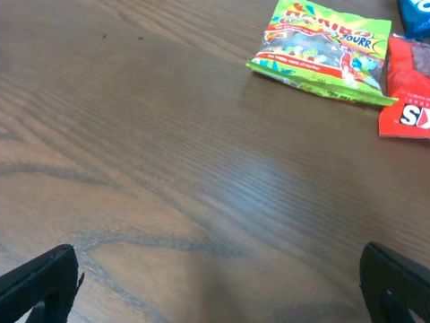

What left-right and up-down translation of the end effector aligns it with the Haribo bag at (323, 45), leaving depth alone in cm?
11.3 cm right and 5.5 cm up.
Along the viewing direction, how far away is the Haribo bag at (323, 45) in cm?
Around 30.4 cm.
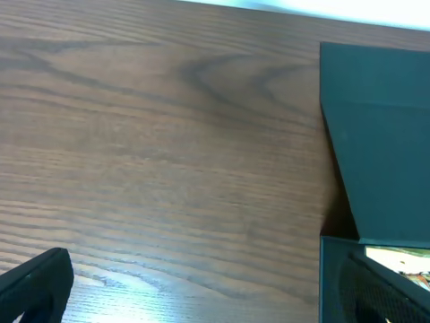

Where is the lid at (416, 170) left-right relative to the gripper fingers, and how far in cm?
22.4 cm right.
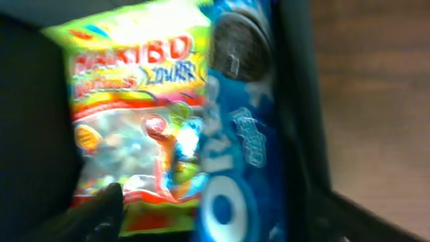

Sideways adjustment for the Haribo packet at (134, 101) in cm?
6.0 cm left.
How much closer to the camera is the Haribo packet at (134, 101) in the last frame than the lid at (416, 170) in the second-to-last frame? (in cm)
13.9 cm.
